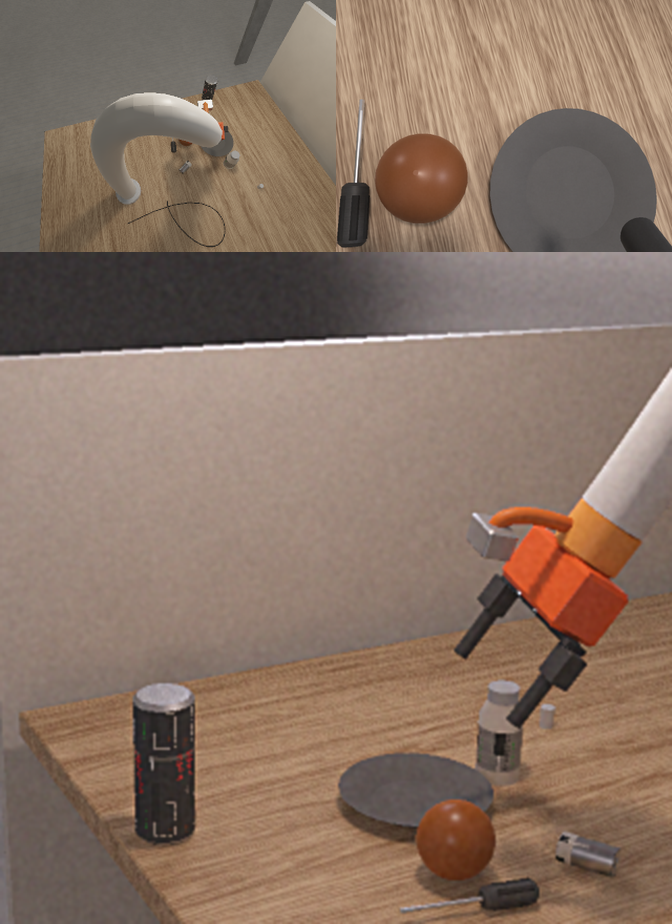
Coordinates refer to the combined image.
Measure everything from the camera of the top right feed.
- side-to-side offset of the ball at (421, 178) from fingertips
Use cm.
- From here, 4.4 centimeters left.
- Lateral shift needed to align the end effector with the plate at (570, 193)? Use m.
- 0.069 meters right or so.
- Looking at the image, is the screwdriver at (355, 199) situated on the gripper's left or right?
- The screwdriver at (355, 199)? left.
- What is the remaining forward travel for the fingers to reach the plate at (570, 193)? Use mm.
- About 145 millimeters, forward only.
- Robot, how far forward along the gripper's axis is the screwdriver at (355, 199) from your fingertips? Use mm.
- Estimated 112 millimeters.
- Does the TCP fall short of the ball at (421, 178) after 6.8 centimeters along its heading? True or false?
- true
